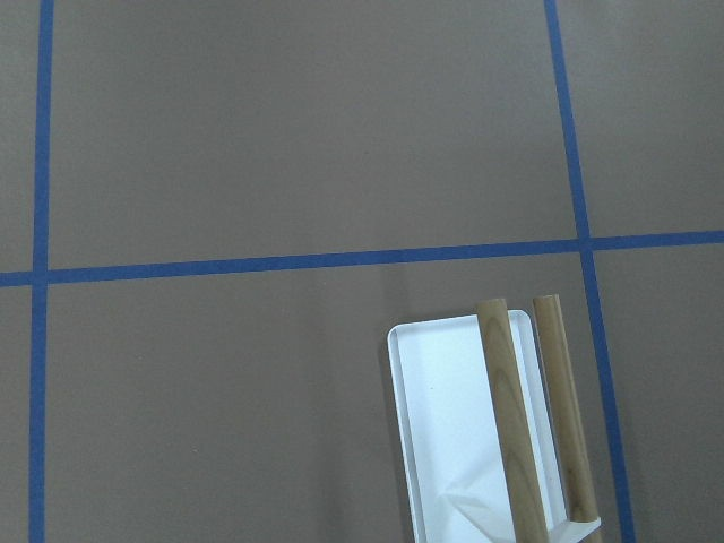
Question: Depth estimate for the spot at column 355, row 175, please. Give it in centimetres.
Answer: 39.9

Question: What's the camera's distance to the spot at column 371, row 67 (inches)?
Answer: 16.3

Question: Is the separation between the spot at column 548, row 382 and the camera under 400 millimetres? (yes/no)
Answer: Yes.

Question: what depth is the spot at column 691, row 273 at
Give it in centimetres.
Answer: 40.8

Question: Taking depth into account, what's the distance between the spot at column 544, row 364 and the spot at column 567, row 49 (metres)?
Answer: 0.284

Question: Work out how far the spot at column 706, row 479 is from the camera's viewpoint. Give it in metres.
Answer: 0.383

